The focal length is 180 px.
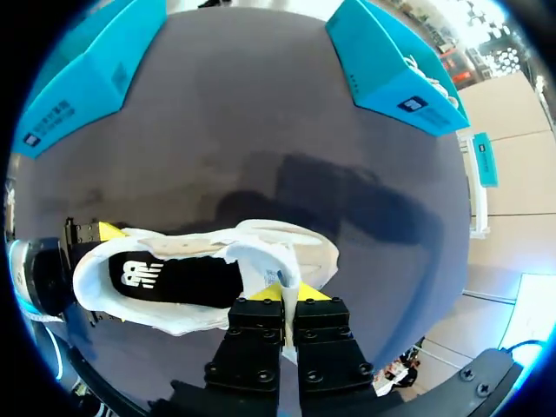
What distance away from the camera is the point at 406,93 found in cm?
22.1

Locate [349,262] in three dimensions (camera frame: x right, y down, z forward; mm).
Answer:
(94, 78, 271)

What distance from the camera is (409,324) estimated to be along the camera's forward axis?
0.338m

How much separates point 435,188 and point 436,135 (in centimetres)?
18.4

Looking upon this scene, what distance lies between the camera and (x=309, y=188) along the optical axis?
0.825 feet

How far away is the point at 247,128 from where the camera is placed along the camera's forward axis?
0.223 metres

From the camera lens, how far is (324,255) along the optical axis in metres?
0.191

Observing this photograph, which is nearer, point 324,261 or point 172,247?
point 172,247

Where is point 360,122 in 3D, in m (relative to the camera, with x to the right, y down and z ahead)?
(0.127, -0.167, 0.287)

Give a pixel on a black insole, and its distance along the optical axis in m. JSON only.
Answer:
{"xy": [179, 279], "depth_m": 0.160}

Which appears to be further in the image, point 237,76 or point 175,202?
point 237,76

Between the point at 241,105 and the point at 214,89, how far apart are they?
0.175 feet

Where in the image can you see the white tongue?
(268, 265)

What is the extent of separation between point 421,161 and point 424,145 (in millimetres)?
60

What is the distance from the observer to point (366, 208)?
284 mm

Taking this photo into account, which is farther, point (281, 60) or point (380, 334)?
point (380, 334)

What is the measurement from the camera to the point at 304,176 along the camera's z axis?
249 mm

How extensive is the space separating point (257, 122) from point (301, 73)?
5.43 inches

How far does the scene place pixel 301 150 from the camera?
248 millimetres
